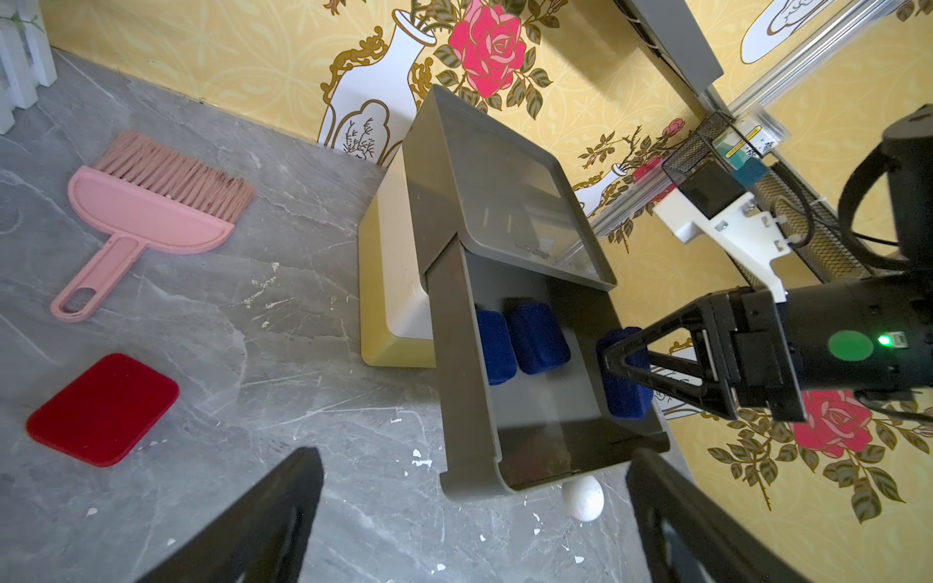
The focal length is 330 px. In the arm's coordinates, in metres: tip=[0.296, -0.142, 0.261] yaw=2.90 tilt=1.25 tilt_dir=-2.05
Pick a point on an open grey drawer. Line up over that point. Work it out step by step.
Open grey drawer: at (456, 385)
Spot straight below the gripper: (281, 539)
Offset right in the picture: about 0.051 m
Offset up in the picture: about 0.069 m
Picture right, in the arm's axes = (cos(yaw), sin(yaw)) = (cos(2.90), sin(2.90)) = (-0.971, 0.239)
Picture up, in the arm's axes = (-sin(yaw), cos(yaw)) = (-0.239, -0.971)
Move = offset right * picture right + offset up * picture up = 0.051 * (-0.971, 0.239) + 0.069 * (-0.239, -0.971) = (-0.066, -0.055) m
Goal = tip + move = (0.296, -0.142) + (-0.066, -0.055) = (0.230, -0.197) m
Length of the move = sqrt((-0.066)^2 + (-0.055)^2) = 0.086 m
Lined up to begin with (within 0.02 m)? 0.086 >= 0.02, so no
